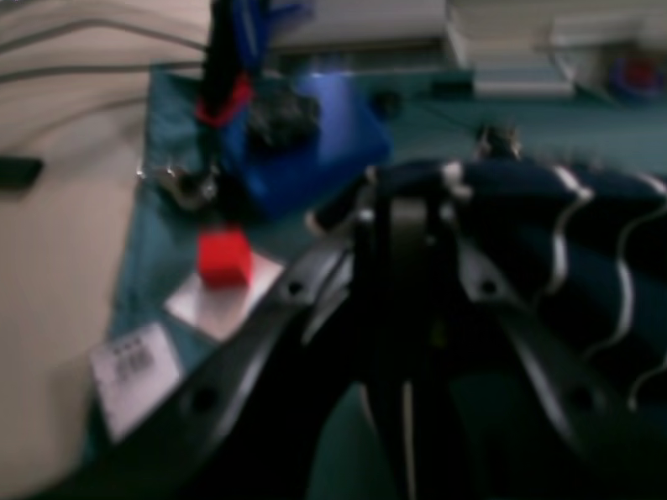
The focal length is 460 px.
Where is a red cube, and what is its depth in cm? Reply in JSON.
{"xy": [223, 255], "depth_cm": 33.5}
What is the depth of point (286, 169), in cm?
37.1
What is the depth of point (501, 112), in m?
0.447
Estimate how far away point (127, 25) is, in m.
0.524
